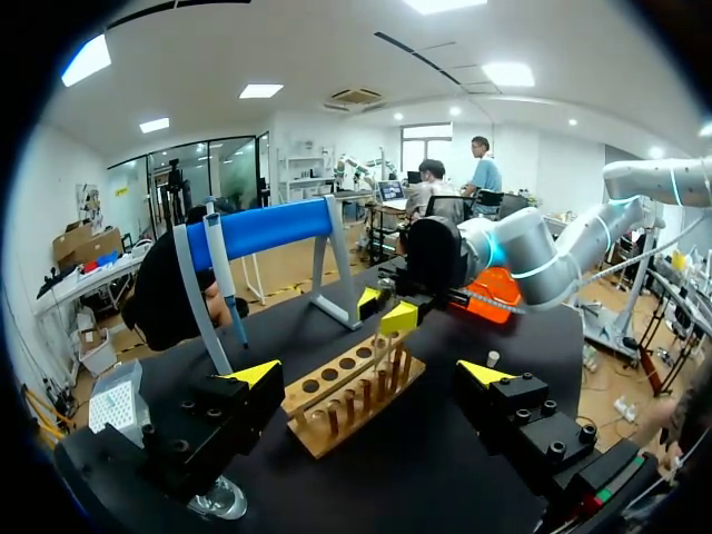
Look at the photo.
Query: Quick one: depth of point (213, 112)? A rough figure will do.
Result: 2.9 metres.
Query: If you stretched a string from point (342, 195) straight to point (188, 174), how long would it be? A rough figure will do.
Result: 3.9 metres.
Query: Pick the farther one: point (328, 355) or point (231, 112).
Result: Point (231, 112).
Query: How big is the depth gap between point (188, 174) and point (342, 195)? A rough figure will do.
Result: 0.6 metres.
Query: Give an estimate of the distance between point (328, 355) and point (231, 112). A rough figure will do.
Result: 5.1 metres.
